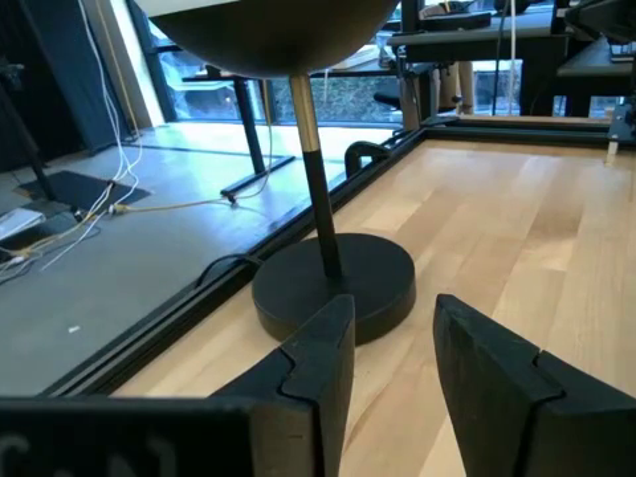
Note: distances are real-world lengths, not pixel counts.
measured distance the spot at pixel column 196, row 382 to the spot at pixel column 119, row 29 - 455.4 cm
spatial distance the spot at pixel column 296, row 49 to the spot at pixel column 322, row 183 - 11.2 cm
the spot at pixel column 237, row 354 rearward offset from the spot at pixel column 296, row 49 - 8.7 cm
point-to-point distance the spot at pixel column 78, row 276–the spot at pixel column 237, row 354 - 221.7 cm
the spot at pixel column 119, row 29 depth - 406.1 cm
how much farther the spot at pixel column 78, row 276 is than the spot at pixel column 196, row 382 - 192.1 cm
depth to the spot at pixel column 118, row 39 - 407.5 cm
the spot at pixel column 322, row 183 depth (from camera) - 35.9 cm
